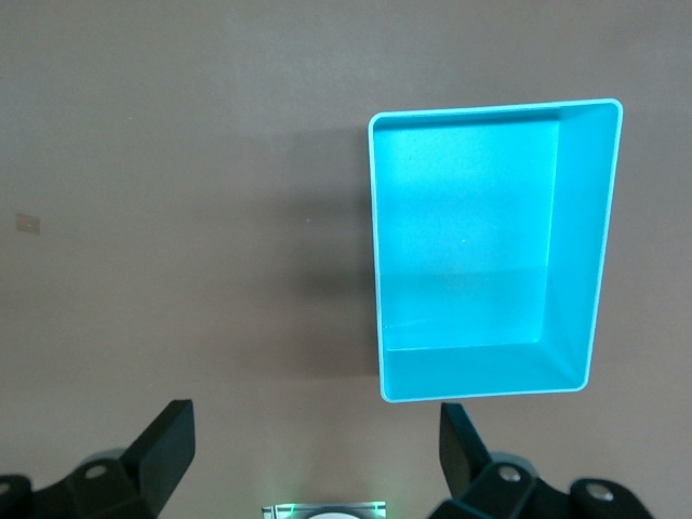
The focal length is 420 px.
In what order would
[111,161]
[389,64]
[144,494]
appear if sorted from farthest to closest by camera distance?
[111,161] > [389,64] > [144,494]

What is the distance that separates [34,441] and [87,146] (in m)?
0.459

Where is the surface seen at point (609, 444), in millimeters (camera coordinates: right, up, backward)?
(396, -279, -629)

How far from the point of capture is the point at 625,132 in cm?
49.0

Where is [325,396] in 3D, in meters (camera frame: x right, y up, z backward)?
(-0.033, -0.194, -0.601)

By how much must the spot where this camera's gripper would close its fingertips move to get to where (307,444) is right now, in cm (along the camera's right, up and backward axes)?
(-5.1, -21.7, -46.4)

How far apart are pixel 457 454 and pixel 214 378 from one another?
531mm

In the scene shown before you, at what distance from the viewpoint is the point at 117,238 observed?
1.737ft

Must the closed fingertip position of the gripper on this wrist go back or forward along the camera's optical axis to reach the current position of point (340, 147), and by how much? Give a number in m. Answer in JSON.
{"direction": "forward", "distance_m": 0.332}

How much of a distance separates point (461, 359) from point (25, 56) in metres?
0.630

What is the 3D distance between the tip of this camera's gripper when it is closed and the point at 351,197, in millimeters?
377

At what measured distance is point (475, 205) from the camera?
20.32 inches

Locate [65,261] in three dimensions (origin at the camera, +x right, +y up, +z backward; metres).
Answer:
(-0.368, 0.000, -0.538)

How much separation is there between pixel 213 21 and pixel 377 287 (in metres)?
0.342

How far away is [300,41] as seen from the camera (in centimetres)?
46.1

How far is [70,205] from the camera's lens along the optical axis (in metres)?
0.517

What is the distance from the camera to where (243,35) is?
0.459 m

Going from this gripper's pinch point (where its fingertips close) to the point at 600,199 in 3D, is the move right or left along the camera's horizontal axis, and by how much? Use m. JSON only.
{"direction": "right", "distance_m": 0.267}

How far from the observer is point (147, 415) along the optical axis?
612 mm

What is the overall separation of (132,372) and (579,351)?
58.6cm

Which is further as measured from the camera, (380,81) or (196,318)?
(196,318)

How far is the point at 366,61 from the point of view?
0.467 m

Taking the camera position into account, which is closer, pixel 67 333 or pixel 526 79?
pixel 526 79

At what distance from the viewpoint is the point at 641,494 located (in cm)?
66.0

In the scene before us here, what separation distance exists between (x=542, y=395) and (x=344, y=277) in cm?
33.9

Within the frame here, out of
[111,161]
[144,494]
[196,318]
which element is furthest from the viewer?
[196,318]

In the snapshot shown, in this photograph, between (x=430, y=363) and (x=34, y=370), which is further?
(x=34, y=370)
